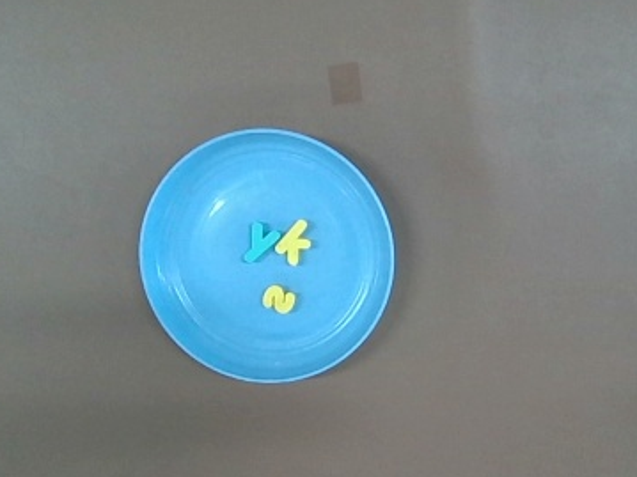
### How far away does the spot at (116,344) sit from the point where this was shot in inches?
22.8

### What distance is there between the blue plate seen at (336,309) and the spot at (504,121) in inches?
7.8

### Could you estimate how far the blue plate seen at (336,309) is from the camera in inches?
21.7

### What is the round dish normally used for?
Holding or serving food

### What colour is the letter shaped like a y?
Teal green

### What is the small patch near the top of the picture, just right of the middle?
It is a small, flat brown rectangle that looks like a piece of tape.

